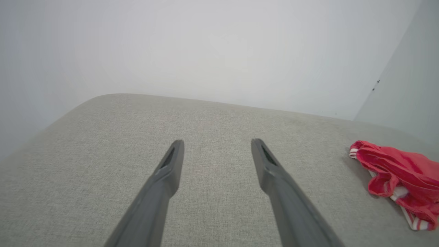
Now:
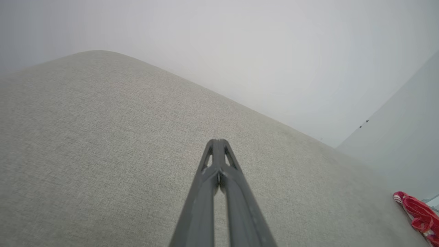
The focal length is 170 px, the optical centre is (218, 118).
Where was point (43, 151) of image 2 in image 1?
[64, 209]
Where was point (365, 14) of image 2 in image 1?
out of view
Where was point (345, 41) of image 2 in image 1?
[327, 11]
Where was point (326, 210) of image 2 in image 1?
[354, 191]
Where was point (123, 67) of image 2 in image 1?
[121, 106]
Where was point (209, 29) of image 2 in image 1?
[190, 44]
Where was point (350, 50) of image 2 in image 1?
[335, 18]
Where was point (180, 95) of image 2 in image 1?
[179, 116]
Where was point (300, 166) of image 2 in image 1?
[316, 152]
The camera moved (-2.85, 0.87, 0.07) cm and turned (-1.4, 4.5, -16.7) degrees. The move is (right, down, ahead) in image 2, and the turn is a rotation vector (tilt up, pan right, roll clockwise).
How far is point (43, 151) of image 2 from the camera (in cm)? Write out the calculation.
Match in image 1: (64, 209)
Lens distortion: too large to triangulate
Estimated depth ~ 18.1 cm
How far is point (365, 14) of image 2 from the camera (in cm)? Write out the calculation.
Match in image 1: out of view, so can't triangulate
Estimated depth ~ 52.6 cm
